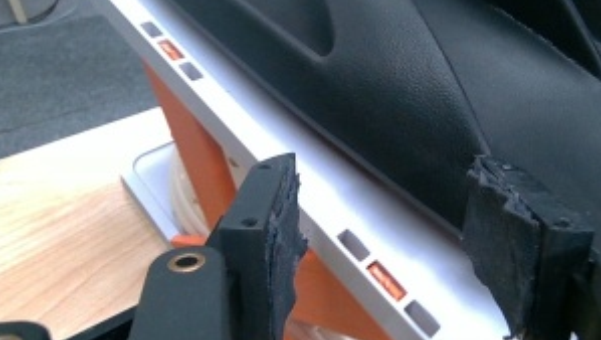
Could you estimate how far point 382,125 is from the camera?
0.124 metres

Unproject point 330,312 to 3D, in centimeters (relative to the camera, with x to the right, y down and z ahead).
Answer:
(1.0, 4.8, 14.4)

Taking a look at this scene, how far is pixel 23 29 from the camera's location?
1370 mm

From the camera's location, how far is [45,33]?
137.7 centimetres

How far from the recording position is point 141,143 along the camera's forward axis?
0.344 m

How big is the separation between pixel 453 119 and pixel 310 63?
0.046 metres

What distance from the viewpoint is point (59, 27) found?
55.10 inches

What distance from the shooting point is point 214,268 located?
0.231ft

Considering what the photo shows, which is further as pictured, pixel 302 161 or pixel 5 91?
pixel 5 91

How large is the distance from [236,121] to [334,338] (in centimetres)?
12.8

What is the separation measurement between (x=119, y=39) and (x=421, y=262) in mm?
1481

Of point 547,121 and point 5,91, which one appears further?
point 5,91

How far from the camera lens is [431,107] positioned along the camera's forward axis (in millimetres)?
119

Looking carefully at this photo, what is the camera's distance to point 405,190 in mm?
125

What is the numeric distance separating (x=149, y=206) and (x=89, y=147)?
0.078m

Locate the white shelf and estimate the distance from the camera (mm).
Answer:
(356, 234), 123 mm

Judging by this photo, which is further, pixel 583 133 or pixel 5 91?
pixel 5 91

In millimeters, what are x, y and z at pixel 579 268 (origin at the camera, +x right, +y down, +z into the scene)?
(48, 17, 70)
